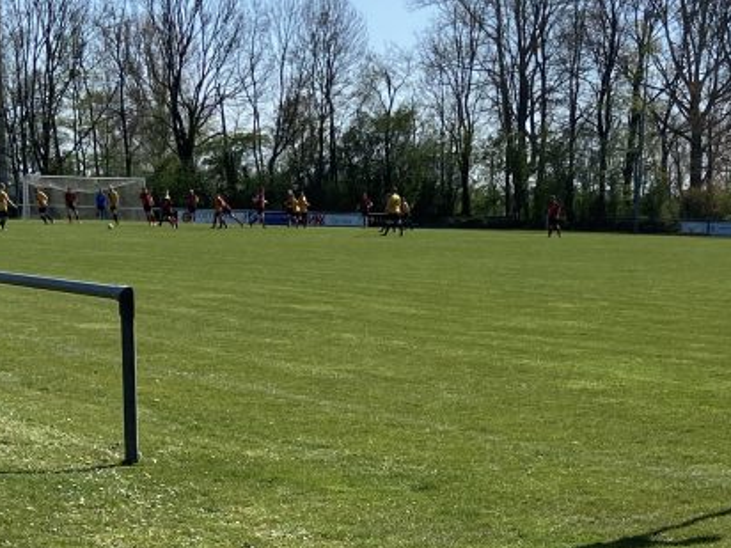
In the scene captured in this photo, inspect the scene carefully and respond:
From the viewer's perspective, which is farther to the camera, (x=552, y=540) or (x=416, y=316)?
(x=416, y=316)

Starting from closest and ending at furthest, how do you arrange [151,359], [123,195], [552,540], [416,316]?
[552,540] → [151,359] → [416,316] → [123,195]

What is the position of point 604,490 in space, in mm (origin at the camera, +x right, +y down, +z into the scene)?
(1443, 1308, 6480)

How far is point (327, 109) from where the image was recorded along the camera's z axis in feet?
259

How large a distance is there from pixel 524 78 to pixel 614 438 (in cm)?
6528

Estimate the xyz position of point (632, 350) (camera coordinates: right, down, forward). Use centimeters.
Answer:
(311, 89, 1243)

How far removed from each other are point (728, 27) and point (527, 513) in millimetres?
64375

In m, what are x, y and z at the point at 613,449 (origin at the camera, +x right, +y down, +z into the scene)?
(1.76, 1.25, 7.61)

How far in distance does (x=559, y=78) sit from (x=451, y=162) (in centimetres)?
970

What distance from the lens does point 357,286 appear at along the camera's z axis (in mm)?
20126

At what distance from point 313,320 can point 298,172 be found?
210 ft

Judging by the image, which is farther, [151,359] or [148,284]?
[148,284]

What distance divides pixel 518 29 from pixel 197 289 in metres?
55.0

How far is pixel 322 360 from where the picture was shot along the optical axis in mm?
11363

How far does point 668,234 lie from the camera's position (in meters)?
60.7

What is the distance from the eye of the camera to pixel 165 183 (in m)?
74.0

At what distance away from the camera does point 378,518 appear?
5.76 m

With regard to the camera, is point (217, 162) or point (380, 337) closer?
point (380, 337)

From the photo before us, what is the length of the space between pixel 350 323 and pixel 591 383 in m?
4.96

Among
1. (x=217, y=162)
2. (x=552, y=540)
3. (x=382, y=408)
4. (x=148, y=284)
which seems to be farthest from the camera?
(x=217, y=162)

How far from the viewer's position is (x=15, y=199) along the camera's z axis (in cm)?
7281

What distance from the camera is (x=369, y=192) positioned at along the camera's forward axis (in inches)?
2984

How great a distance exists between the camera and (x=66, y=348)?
12.0 m
